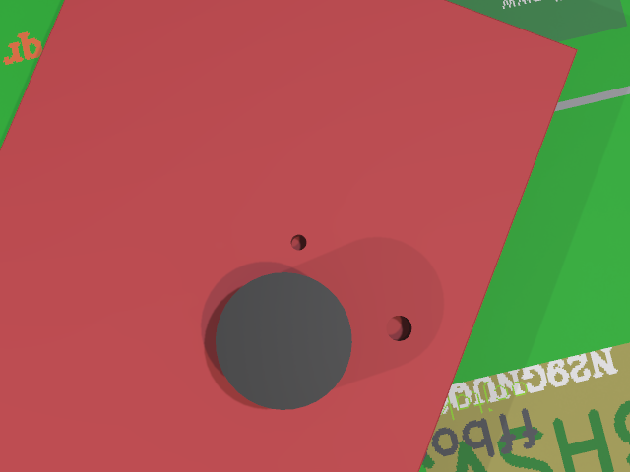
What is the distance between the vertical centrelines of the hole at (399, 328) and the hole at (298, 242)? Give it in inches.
1.7
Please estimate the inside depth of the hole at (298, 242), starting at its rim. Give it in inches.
0.3
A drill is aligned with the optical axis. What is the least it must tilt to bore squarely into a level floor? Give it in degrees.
5
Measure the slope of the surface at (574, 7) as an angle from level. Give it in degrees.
0
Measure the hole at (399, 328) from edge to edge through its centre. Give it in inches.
0.3
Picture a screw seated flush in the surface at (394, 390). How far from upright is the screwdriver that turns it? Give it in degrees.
0
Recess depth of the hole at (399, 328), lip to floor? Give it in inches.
0.4
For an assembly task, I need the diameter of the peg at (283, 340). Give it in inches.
1.6
